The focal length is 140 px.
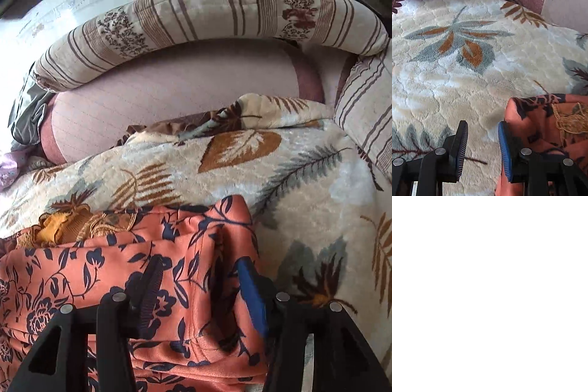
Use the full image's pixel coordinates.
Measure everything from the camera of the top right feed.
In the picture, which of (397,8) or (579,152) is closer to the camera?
(579,152)

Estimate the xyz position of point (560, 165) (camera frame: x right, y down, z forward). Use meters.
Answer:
(0.041, 0.039, 0.068)

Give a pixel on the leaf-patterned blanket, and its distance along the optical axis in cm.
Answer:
(430,84), 16.5 cm

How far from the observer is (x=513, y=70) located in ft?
0.638

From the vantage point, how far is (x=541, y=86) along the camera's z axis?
192mm

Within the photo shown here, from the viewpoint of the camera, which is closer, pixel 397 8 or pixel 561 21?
pixel 397 8

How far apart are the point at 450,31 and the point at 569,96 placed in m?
0.207

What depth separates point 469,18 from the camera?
225 mm

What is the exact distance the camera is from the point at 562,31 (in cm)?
26.4

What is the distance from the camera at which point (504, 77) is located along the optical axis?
185mm

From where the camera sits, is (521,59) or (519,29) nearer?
(521,59)

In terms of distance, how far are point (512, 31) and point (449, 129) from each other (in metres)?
0.195

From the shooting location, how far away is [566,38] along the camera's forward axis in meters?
0.256

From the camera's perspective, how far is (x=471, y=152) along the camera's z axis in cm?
14.1

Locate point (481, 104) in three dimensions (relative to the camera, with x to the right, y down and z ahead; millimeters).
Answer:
(-10, 7, 163)

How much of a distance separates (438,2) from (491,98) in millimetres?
224

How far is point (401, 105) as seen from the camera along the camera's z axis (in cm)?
14.7

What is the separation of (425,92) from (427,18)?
15.4cm
